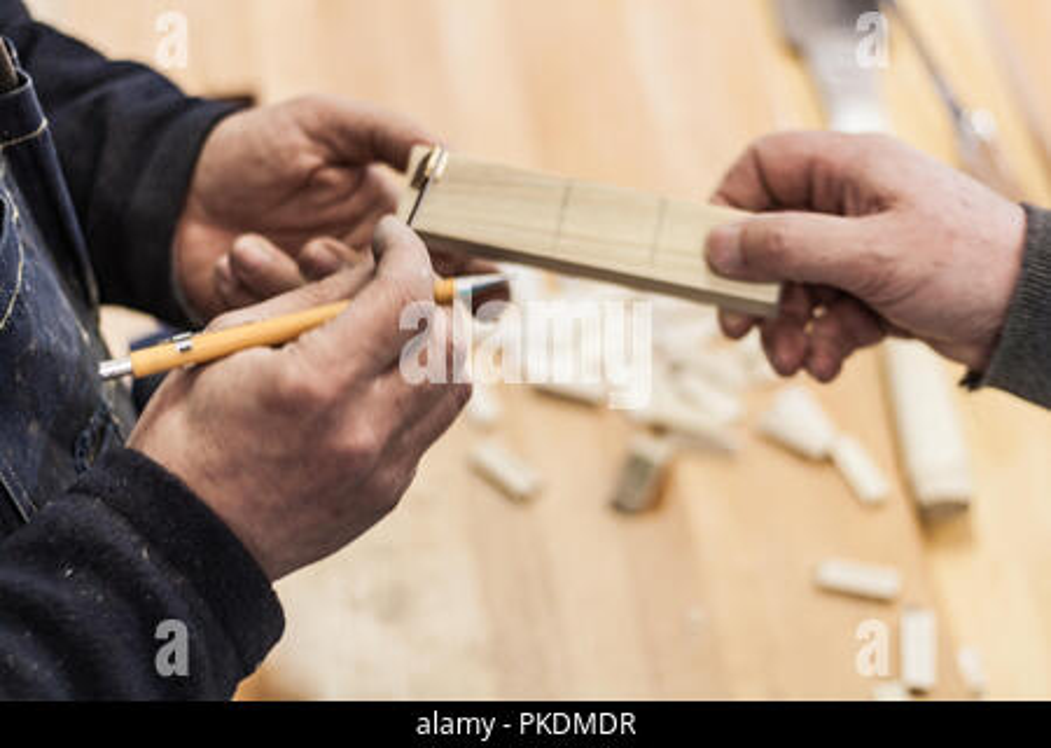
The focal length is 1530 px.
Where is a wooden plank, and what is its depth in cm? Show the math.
Position in the image: (578, 232)
Endpoints: (409, 185), (778, 288)
Apparent size = √((778 - 409)² + (288 - 185)²) = 383 px
Physical size ≈ 13.0 cm
Depth = focal length × physical size / apparent size = 1530 × 13.0 / 383 = 51.9 cm
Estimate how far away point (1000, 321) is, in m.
0.547
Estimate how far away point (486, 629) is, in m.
0.586
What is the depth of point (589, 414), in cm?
64.5
